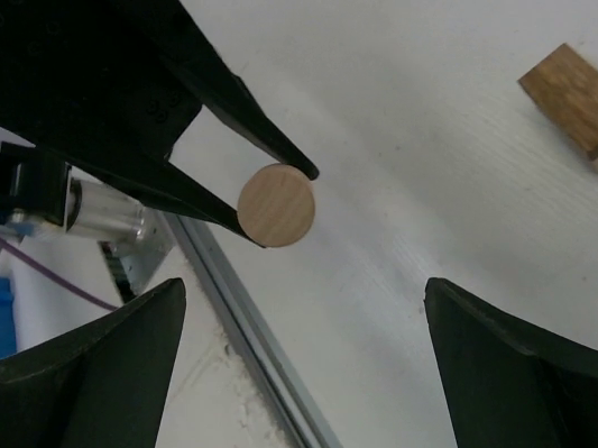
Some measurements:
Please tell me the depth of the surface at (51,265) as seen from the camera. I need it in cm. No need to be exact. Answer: About 67 centimeters.
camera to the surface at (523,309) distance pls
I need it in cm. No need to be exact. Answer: About 26 centimeters.
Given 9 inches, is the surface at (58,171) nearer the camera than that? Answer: No.
